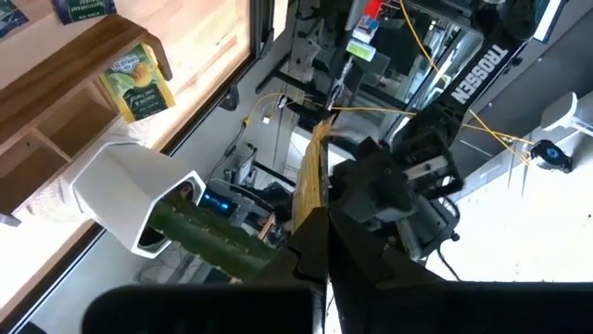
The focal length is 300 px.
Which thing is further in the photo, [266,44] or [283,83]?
[283,83]

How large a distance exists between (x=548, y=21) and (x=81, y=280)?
9.361 feet

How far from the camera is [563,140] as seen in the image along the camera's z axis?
10.608 ft

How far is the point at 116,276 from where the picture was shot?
8.385 ft

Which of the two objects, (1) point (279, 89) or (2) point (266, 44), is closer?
(2) point (266, 44)

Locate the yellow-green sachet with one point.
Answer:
(313,200)

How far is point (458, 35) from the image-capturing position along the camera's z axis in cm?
365.3

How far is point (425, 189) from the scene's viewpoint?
0.887ft

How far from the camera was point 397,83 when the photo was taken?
4357 millimetres

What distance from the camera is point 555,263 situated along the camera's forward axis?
103.44 inches

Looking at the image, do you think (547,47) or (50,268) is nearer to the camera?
(50,268)

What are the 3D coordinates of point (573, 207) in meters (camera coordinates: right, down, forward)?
(2.518, 0.360, 2.762)

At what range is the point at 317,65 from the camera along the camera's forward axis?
151.21 inches

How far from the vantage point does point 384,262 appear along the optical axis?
2.57 inches

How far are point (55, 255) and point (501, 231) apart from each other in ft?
12.61

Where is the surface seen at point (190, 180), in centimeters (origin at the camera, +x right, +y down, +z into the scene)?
(-16.3, 1.7, 43.3)

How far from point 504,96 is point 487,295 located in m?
4.49

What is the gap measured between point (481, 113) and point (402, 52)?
1328mm
